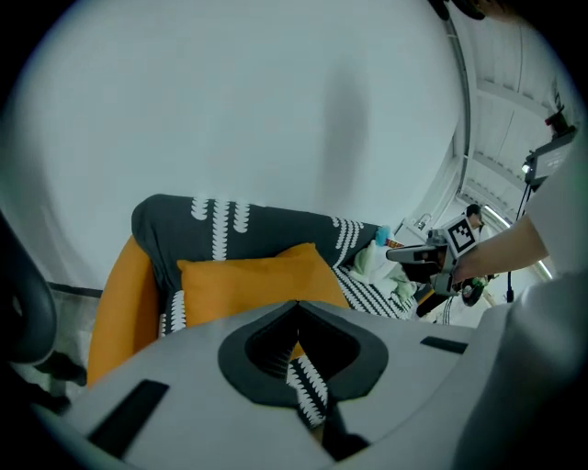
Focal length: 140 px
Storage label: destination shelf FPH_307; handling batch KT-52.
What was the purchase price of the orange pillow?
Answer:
The photo cannot show that.
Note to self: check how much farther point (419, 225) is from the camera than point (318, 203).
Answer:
Approx. 84.9 centimetres
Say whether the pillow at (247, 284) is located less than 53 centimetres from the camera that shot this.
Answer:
Yes
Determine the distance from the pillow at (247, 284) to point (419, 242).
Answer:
Approx. 156.8 centimetres
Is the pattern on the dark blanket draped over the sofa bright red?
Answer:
No, the pattern on the dark blanket is white.
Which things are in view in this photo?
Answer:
In view are an orange sofa, a dark blanket with a white pattern, an orange pillow, a pale wall, some light-coloured cloth, and a person's arm beside a handheld device bearing a black-and-white marker.
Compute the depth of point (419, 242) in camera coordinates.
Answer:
Approx. 110.8 centimetres
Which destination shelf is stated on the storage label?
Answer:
Shelf FPH_307.
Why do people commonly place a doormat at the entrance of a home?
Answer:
A doormat allows people to wipe dirt and moisture from their shoes before entering.
